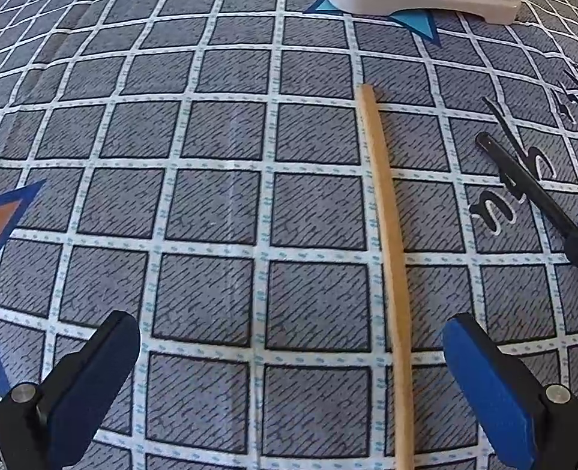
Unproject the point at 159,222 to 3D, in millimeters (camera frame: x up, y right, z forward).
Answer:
(5, -53, 145)

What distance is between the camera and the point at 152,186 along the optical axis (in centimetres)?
15.2

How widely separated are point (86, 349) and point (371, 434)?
0.314ft

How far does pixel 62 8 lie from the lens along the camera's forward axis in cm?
21.9

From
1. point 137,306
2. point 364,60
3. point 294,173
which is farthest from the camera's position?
point 364,60

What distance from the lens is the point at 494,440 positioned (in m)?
0.070

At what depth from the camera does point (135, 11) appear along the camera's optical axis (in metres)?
0.208

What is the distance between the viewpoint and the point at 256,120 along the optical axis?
0.544 feet

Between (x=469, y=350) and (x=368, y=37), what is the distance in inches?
7.13

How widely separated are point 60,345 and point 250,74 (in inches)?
6.16

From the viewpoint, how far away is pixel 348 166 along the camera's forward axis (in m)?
0.157

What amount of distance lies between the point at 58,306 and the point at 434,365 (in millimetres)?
149

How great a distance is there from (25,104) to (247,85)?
0.463 ft

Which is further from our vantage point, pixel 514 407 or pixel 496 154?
pixel 496 154

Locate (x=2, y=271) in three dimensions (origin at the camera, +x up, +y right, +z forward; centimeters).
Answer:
(-2.0, -13.3, 13.4)

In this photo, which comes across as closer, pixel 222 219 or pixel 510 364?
pixel 510 364

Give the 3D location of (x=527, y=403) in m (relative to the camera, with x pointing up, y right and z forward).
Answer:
(-0.038, 0.053, 0.064)

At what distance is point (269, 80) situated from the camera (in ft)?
0.579

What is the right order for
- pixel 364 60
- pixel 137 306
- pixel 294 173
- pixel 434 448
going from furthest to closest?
pixel 364 60 > pixel 294 173 > pixel 137 306 > pixel 434 448

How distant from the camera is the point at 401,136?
0.164 metres

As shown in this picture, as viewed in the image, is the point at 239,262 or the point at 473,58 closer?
the point at 239,262

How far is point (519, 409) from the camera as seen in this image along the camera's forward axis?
6.3 cm

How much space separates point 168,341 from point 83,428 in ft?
0.189
